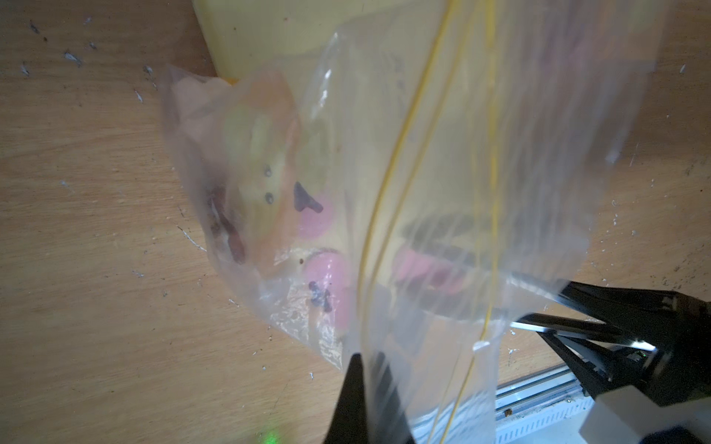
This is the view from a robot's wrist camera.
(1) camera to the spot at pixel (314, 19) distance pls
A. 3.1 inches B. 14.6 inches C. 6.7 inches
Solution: C
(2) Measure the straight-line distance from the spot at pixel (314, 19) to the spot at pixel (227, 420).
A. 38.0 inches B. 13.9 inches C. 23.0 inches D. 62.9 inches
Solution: B
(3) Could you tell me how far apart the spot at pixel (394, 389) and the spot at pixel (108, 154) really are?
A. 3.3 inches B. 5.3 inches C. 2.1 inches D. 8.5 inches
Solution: D
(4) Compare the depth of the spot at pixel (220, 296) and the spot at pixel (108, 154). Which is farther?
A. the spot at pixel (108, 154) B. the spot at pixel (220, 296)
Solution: B
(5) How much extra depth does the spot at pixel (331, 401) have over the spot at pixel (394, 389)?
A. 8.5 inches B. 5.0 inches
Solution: A
